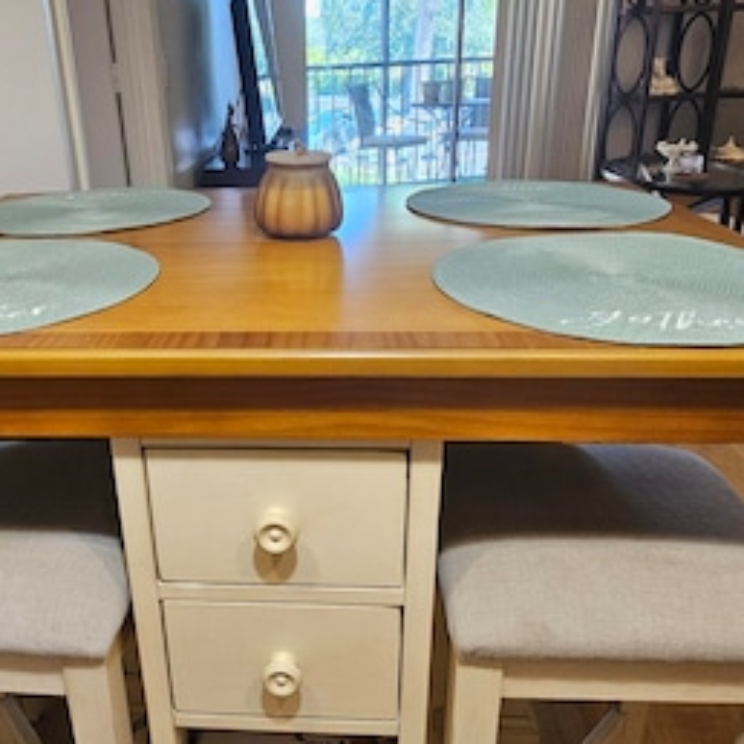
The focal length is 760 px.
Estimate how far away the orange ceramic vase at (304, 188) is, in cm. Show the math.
Endpoints: (297, 147), (297, 240)
Real size ≈ 10.9 cm
Size in pixels = 240 - 147 = 93 px
Distance from the camera = focal length × real size / size in pixels = 760 × 10.9 / 93 = 89.1 cm
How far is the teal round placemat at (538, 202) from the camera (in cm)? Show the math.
Endpoints: (406, 205), (671, 205)
Real size ≈ 35.6 cm
Size in pixels = 671 - 406 = 265 px
Distance from the camera = focal length × real size / size in pixels = 760 × 35.6 / 265 = 102.1 cm
